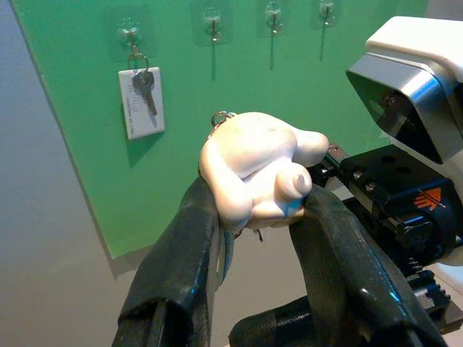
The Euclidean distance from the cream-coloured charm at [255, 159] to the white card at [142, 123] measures 32.2 cm.
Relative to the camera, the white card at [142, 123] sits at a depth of 37.7 cm.
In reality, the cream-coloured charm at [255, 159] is 3.5 cm wide.
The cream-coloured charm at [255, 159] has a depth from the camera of 8.8 cm.
